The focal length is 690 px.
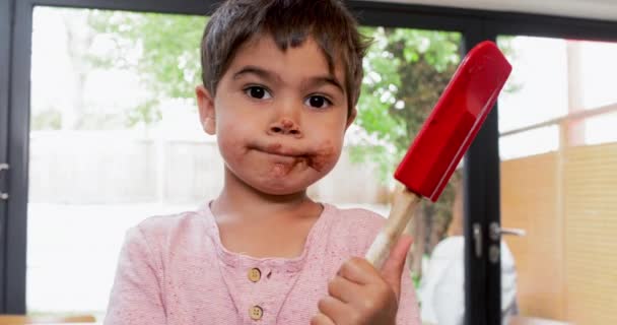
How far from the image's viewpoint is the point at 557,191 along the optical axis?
10.3ft

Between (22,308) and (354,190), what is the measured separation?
1.40 m

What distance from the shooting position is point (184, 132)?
271 cm

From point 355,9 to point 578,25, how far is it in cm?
110

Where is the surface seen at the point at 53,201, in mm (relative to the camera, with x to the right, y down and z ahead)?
(-951, 146, 2582)

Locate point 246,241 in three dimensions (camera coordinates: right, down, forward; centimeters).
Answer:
(-8, 11, 93)

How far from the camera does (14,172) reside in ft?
8.09

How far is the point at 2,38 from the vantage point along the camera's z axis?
8.13ft

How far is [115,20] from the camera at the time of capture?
265cm

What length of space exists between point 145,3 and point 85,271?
3.40ft

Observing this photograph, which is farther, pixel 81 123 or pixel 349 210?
pixel 81 123

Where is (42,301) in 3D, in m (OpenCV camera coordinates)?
(-0.98, 0.51, 2.56)

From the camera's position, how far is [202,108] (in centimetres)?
102

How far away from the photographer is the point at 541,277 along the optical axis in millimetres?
3125

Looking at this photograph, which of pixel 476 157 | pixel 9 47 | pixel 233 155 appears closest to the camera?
pixel 233 155

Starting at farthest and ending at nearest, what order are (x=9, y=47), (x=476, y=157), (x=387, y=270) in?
(x=476, y=157) → (x=9, y=47) → (x=387, y=270)

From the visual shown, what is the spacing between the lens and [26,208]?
2.47 m

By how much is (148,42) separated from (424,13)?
1.15 m

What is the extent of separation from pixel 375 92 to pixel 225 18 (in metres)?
2.10

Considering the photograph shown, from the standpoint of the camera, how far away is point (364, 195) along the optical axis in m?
3.05

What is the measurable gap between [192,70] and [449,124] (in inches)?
82.2

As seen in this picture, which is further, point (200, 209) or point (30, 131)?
point (30, 131)

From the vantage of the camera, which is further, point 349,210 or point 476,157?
point 476,157
